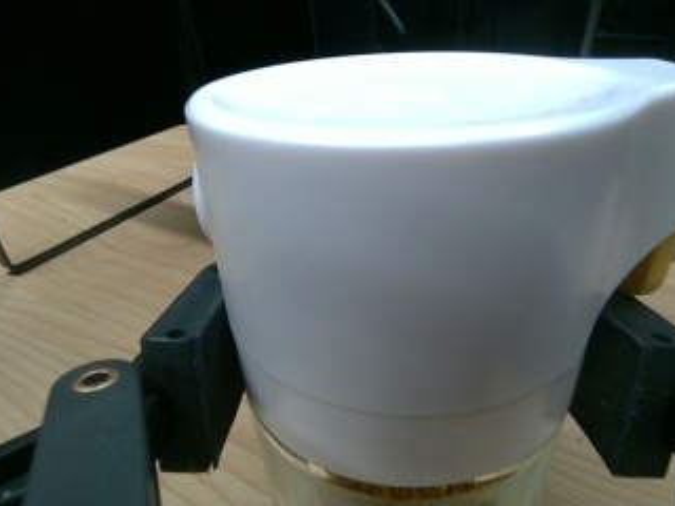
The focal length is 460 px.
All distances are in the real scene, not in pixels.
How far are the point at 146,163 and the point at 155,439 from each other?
480 mm

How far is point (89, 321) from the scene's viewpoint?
11.23 inches

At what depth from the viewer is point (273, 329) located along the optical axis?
0.064 m

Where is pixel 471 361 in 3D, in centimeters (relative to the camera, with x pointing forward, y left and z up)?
(5.8, -1.7, -1.4)

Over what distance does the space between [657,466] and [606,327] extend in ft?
0.077

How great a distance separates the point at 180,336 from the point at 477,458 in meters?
0.049

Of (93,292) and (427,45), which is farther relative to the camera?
(427,45)

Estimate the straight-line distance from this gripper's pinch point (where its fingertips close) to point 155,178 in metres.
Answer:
0.411

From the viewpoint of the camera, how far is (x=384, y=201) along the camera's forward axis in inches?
1.86

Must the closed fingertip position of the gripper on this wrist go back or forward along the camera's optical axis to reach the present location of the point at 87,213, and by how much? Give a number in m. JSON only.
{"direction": "forward", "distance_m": 0.293}

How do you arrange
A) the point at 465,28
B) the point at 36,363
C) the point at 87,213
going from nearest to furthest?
1. the point at 36,363
2. the point at 87,213
3. the point at 465,28

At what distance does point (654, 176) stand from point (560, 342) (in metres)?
0.028

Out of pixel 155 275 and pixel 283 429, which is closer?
pixel 283 429

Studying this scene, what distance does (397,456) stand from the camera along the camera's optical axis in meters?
0.066

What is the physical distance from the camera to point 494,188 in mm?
47

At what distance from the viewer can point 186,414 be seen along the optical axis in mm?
72

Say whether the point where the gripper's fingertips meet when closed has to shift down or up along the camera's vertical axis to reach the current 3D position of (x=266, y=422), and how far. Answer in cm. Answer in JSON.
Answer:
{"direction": "down", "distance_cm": 2.2}

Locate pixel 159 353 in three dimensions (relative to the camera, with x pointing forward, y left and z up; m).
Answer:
(0.070, 0.027, -0.015)

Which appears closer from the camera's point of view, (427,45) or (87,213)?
(87,213)

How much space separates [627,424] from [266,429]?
0.058 metres

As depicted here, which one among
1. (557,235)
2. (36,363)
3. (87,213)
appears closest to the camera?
(557,235)

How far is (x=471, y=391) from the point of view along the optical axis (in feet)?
0.198

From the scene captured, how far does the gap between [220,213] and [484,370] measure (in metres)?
0.041

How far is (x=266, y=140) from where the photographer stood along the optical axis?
1.97 inches

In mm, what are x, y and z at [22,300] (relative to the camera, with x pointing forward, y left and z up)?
(307, 206, -31)

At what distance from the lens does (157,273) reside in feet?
1.070

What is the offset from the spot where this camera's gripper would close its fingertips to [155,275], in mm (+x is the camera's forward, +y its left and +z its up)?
(211, 140, -9)
